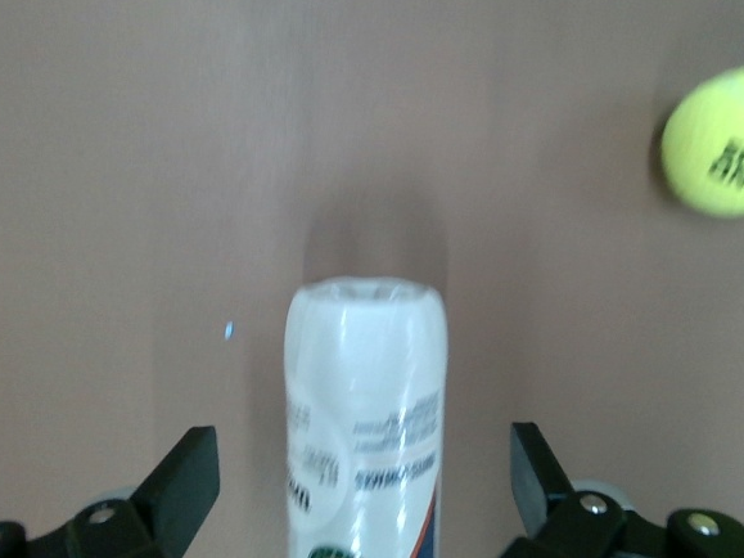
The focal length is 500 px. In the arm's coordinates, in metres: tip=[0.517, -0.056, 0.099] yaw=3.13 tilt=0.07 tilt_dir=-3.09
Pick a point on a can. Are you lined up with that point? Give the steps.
Can: pixel (366, 340)
Going straight down, the gripper lands at: (362, 386)
Offset right in the picture: about 0.002 m
Offset up in the picture: about 0.019 m
Picture right, in the arm's axes = (cos(yaw), sin(yaw)) = (cos(3.13), sin(3.13)) = (-1.000, 0.012)
Picture up, in the arm's axes = (-sin(yaw), cos(yaw)) = (-0.012, -1.000)
Move = offset right * picture right + offset up * picture up = 0.002 * (-1.000, 0.012) + 0.019 * (-0.012, -1.000) = (-0.002, -0.019) m
Target = tip + move = (0.517, -0.056) + (-0.002, -0.019) = (0.515, -0.075) m
Distance to move = sqrt((-0.002)^2 + (-0.019)^2) = 0.019 m
Lined up (within 0.02 m)? 0.019 < 0.02, so yes
